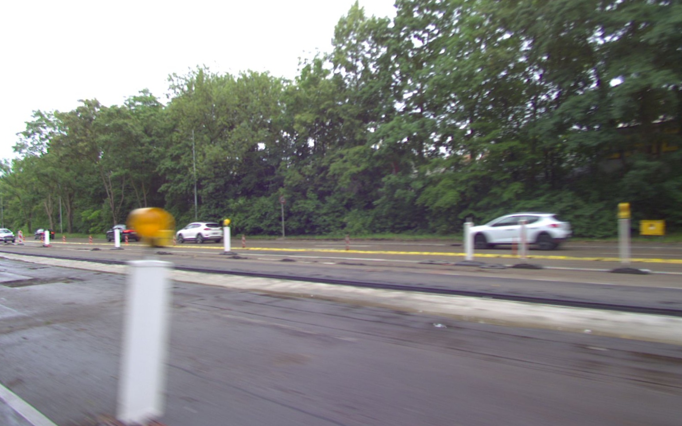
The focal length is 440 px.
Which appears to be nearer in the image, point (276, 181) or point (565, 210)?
point (565, 210)

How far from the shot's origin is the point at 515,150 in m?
25.7

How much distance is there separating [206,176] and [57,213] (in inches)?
1762

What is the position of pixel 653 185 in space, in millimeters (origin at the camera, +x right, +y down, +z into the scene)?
(13263, -1132, 20120)

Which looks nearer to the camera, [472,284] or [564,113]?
[472,284]

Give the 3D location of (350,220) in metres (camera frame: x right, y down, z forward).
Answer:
(0.56, 0.48, 29.74)

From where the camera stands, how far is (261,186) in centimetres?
3909

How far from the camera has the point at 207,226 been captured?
107 ft

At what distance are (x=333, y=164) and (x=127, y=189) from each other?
3825cm

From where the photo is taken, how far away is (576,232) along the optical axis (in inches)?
709

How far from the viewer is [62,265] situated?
18226 mm

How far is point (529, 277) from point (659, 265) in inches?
184

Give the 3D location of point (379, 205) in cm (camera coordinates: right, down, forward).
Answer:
(242, -50, 2874)

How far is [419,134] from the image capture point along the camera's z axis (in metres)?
30.7

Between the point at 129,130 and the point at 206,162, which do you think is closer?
the point at 206,162

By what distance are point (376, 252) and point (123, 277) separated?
9.90 m

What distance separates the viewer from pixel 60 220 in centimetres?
6759

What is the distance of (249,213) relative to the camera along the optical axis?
35177 mm

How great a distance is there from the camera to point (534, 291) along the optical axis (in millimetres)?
8387

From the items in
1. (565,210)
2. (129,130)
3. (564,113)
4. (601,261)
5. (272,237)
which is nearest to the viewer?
(601,261)

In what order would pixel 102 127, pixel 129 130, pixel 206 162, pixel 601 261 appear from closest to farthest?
pixel 601 261 → pixel 206 162 → pixel 129 130 → pixel 102 127

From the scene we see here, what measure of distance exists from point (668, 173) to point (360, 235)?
53.9 ft

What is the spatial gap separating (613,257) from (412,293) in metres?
8.37
